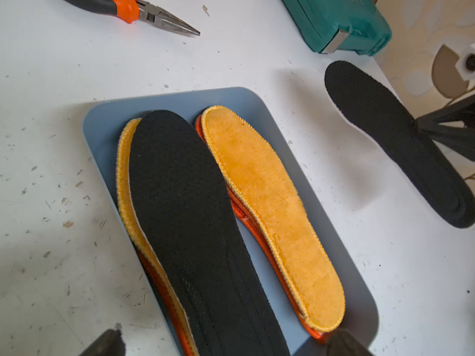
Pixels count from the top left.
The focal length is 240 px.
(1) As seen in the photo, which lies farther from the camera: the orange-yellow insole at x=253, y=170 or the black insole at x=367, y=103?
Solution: The black insole
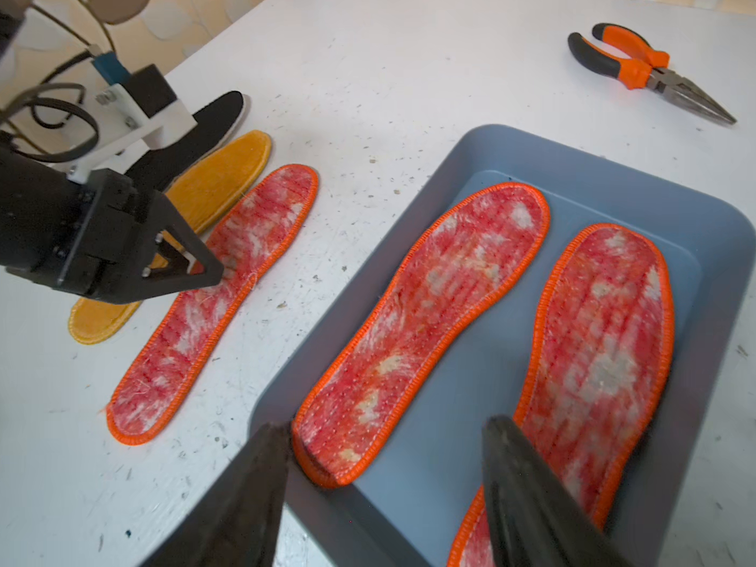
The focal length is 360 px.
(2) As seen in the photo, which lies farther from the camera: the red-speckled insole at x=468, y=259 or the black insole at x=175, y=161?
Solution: The black insole
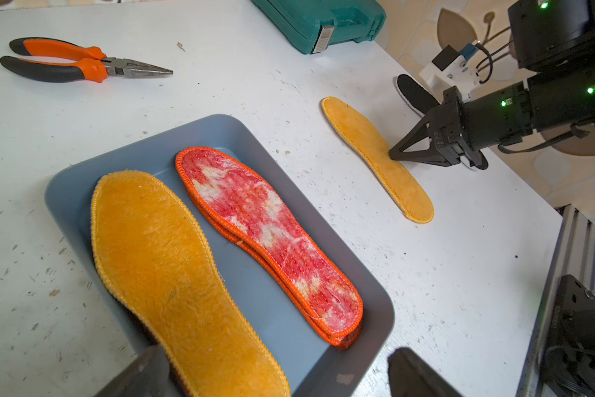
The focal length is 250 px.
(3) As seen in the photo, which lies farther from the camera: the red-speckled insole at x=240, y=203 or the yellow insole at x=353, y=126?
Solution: The yellow insole
